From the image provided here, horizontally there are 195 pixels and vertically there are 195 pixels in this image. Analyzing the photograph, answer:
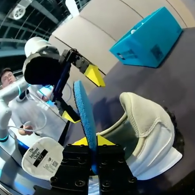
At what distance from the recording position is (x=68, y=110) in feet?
0.62

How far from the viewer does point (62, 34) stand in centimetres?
126.5

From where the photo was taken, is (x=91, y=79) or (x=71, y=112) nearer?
(x=91, y=79)

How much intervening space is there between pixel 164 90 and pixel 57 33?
69.37 inches

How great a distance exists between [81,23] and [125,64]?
151.0 cm

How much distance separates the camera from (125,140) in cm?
12.0

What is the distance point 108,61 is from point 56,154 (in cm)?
164.3

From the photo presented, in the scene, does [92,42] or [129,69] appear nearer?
[129,69]

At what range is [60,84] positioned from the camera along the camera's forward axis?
202 mm

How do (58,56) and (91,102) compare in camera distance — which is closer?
(58,56)

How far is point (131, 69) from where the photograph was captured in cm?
43.1

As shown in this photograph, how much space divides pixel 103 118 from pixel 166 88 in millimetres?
246

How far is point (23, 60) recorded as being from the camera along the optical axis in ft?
13.39

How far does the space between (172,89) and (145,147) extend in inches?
6.79

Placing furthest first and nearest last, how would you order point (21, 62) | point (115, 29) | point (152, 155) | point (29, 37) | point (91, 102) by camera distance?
point (21, 62), point (29, 37), point (115, 29), point (91, 102), point (152, 155)

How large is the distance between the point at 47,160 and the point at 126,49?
1.402 ft

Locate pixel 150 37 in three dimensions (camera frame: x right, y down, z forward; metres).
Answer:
(0.176, -0.199, 0.216)

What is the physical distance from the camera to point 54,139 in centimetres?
73.6

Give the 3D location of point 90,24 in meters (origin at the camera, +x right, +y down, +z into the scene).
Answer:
(-0.120, -1.438, 1.387)

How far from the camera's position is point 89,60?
4.811ft

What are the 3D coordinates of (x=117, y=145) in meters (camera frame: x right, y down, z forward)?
(0.021, 0.048, 0.082)

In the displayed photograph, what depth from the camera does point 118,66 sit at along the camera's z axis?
2.215ft

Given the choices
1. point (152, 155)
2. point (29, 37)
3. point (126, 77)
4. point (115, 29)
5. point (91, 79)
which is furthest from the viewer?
point (29, 37)
